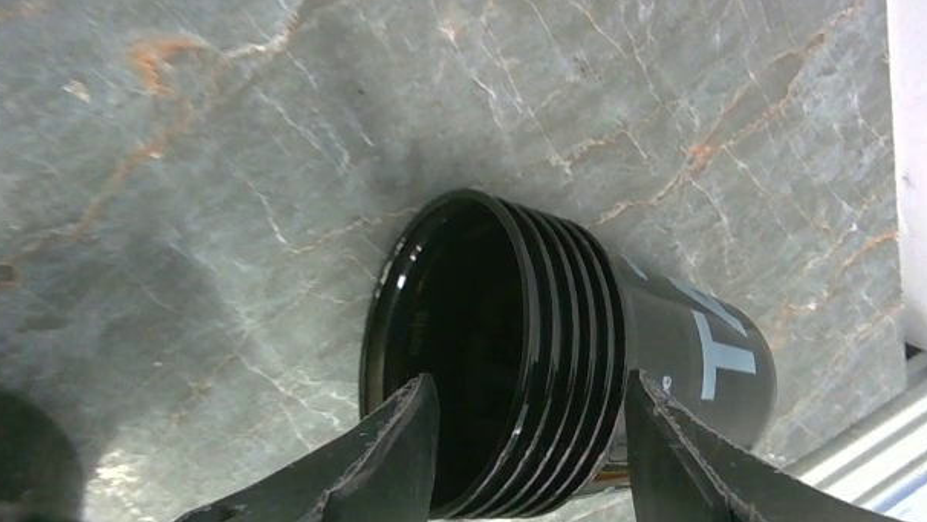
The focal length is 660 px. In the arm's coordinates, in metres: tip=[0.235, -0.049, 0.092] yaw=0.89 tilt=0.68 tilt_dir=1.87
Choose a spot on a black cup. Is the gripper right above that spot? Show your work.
Black cup: pixel (476, 334)
Going straight down, the gripper lands at: (437, 298)
Gap right in the image ≈ 0.011 m
Gap up in the image ≈ -0.013 m
Image right, in the arm's axes = (cos(yaw), sin(yaw)) = (cos(0.89), sin(0.89)) = (0.629, 0.777)
Image up, in the arm's axes = (-sin(yaw), cos(yaw)) = (-0.777, 0.629)
Move = gap right * image right + gap up * image up = 0.011 * (0.629, 0.777) + (-0.013) * (-0.777, 0.629) = (0.017, 0.000) m
Goal = tip + move = (0.235, -0.049) + (0.017, 0.000) = (0.252, -0.049) m
Distance to move = sqrt(0.017^2 + 0.000^2) = 0.017 m
Lined up (within 0.02 m)? 0.017 < 0.02, so yes
